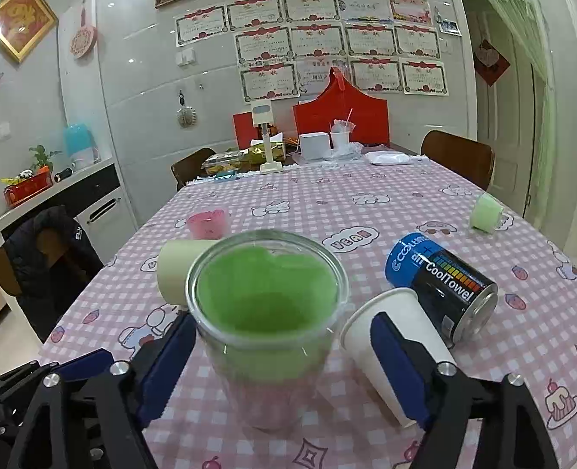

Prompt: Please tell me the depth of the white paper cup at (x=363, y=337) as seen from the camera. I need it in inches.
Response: 6.8

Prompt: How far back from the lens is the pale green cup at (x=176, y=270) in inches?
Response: 10.3

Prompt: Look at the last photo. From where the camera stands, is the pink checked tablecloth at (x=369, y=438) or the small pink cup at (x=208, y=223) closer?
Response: pink checked tablecloth

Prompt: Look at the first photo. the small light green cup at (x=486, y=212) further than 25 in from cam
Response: No

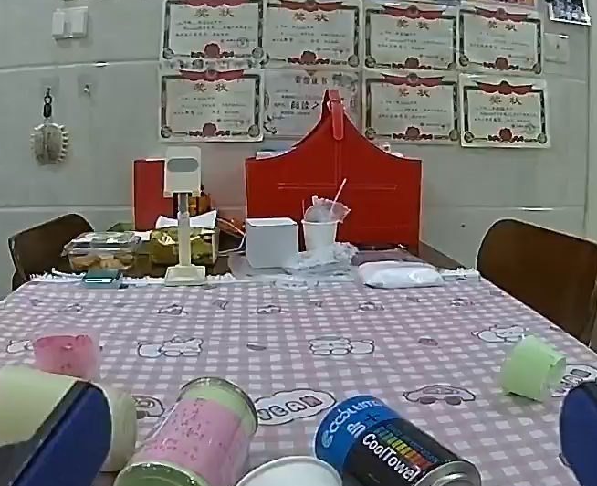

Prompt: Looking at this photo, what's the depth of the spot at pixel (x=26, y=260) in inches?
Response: 38.7

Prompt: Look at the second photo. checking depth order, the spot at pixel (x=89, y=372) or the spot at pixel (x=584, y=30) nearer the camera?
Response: spot at pixel (x=89, y=372)

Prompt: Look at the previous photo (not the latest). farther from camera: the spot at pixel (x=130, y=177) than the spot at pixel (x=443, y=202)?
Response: Yes

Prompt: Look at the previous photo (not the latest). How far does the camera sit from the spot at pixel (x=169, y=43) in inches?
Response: 40.6

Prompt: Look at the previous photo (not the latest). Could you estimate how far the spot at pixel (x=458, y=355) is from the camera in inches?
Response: 7.4

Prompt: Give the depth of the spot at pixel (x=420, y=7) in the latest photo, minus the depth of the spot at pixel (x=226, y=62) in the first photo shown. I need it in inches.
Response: 13.6

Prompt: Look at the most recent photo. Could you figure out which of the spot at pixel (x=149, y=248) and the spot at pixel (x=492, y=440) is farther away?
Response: spot at pixel (x=149, y=248)

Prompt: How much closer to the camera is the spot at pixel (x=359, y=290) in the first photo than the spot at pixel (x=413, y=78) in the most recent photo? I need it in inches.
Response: 46.9

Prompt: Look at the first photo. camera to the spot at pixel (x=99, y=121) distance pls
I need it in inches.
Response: 46.4

